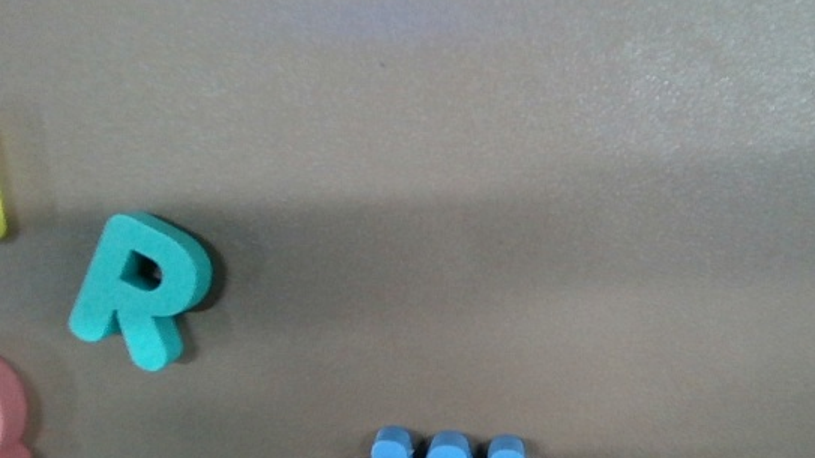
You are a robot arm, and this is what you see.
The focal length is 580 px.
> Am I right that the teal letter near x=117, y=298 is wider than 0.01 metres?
yes
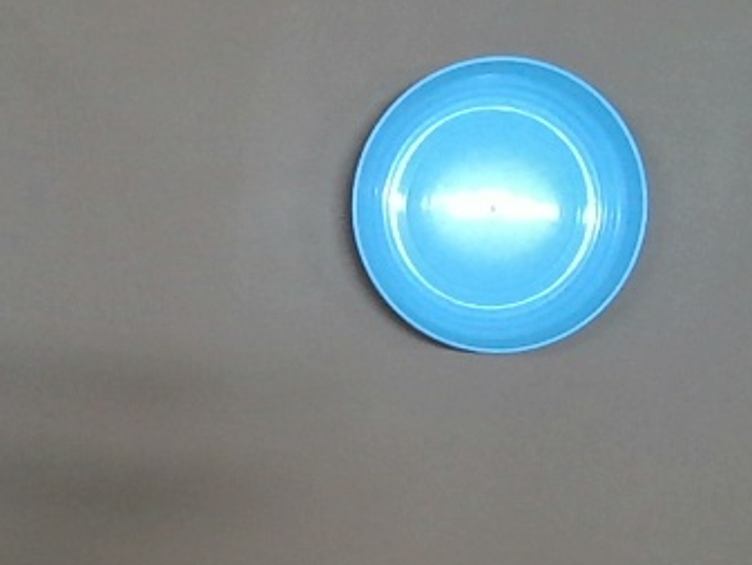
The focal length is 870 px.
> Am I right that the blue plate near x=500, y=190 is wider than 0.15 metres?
yes
